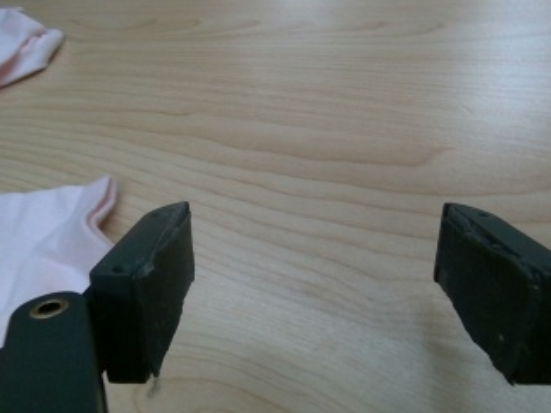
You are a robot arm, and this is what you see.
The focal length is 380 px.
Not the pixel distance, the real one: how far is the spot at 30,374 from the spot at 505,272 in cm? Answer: Roughly 7.8 cm.
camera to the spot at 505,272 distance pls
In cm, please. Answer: It's 6.8 cm away.
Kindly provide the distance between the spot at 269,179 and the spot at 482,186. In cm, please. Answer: I'd say 8.6 cm.
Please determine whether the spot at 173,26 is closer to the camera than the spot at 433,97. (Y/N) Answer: N
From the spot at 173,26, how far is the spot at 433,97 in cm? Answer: Straight line: 20.0 cm.
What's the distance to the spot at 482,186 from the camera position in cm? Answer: Maybe 14.1 cm.
